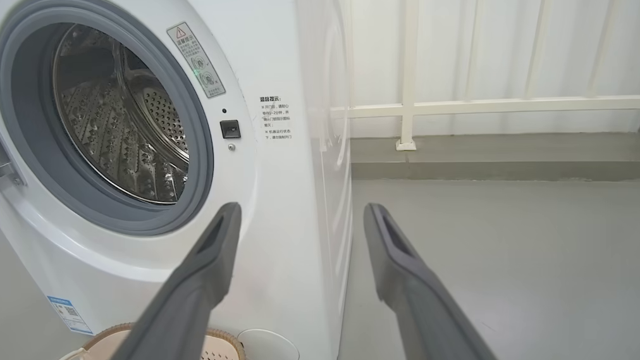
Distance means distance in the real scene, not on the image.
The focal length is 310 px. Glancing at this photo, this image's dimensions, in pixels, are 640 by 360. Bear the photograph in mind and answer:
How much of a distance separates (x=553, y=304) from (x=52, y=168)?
3.195 ft

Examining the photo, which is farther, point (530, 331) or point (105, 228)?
point (530, 331)

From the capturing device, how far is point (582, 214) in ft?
3.071

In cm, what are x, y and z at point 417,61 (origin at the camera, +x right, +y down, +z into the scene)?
(36.0, -44.3, 120.6)

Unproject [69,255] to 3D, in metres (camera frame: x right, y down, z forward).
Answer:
(-0.436, 0.132, 0.496)

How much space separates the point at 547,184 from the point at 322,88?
105.4 cm

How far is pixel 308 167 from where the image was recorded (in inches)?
13.67

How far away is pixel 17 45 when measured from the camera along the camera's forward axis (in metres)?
0.352

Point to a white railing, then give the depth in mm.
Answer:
(458,105), 1202 mm

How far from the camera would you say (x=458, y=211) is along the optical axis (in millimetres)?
998

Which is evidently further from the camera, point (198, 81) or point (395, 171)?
point (395, 171)

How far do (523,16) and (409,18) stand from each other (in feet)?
1.253

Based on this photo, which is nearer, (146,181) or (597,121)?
(146,181)

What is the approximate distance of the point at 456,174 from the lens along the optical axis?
115.8 cm

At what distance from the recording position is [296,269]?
0.419 metres

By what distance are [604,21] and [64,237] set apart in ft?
5.091

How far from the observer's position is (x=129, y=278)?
49.3cm

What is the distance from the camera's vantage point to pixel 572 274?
2.416 ft
